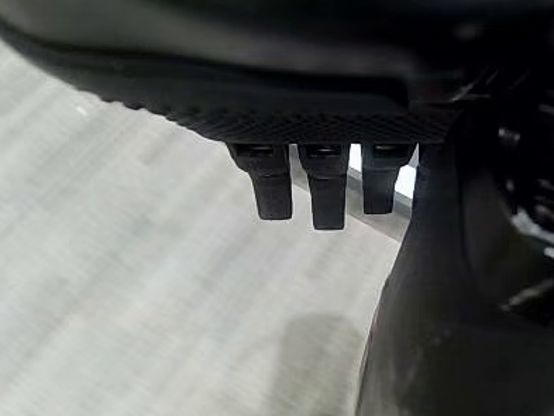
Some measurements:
> Measure the surface at [513, 372] to the surface at [305, 391], straight line. (in millimeters) Leave out the unit.
566
> What's the distance from my viewpoint to the surface at [64, 99] (millimeters)? Leave out the unit.
772
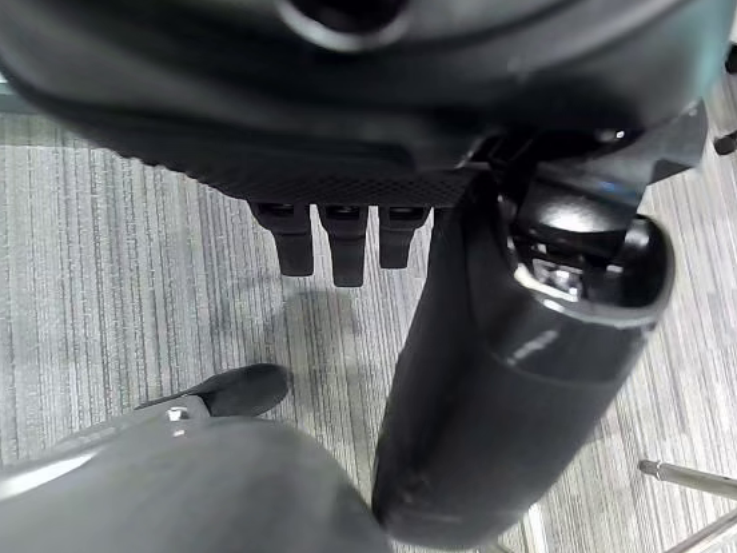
> Measure the surface at [517, 325] to the surface at [467, 193], straight line. (in millimeters) Leave out the unit.
26
> What's the distance from my viewpoint to the surface at [134, 58] (millimeters)? Leave out the unit.
52
